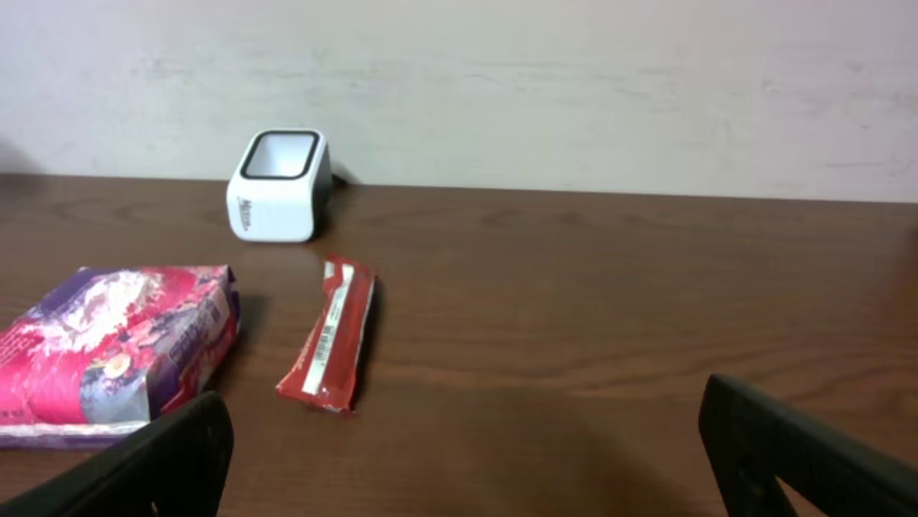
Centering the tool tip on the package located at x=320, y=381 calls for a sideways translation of 85 millimetres left.
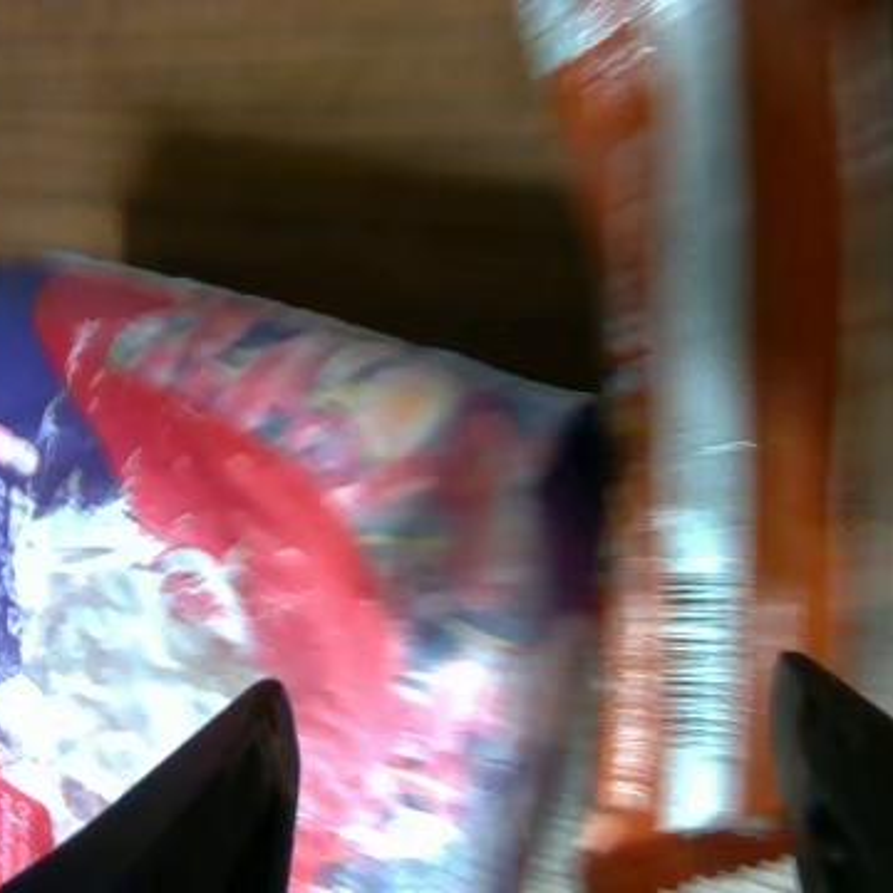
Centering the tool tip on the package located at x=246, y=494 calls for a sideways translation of 36 millimetres left.
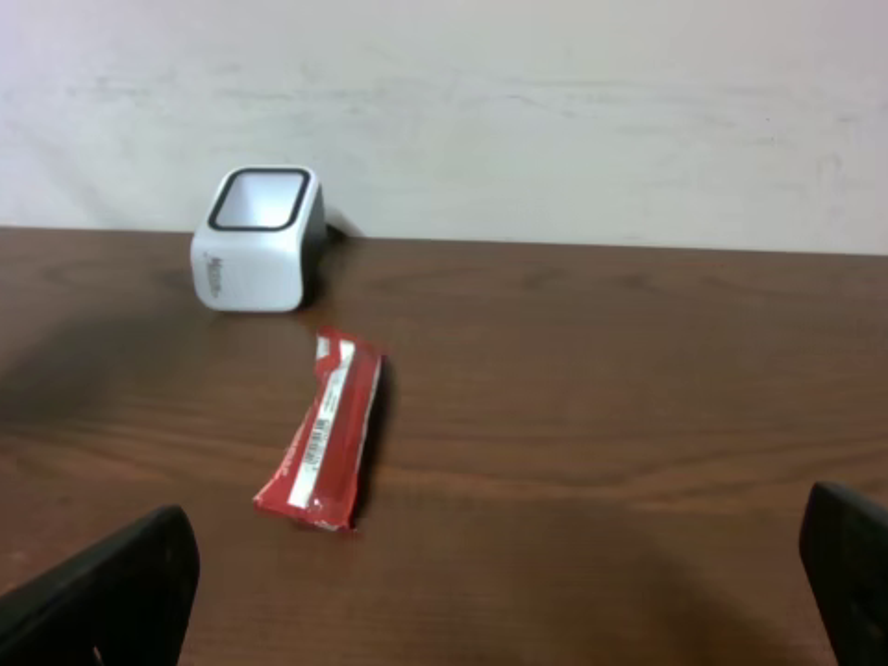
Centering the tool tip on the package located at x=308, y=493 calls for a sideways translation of 86 millimetres left.
